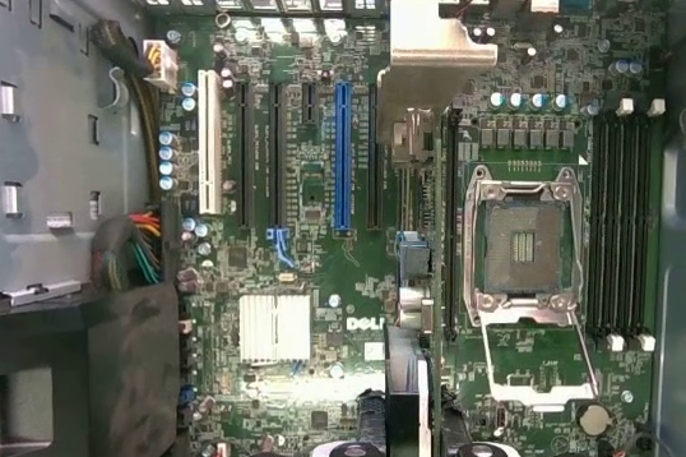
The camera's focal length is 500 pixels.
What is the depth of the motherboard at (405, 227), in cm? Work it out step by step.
Physical size ≈ 30.2 cm
Edge pixels: (182, 227), (656, 227)
Size in the image = 656 - 182 = 474 px
Distance = focal length × physical size / size in the image = 500 × 30.2 / 474 = 31.9 cm
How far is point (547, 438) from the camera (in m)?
0.334
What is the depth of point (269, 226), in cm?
31.7
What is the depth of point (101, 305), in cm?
21.8
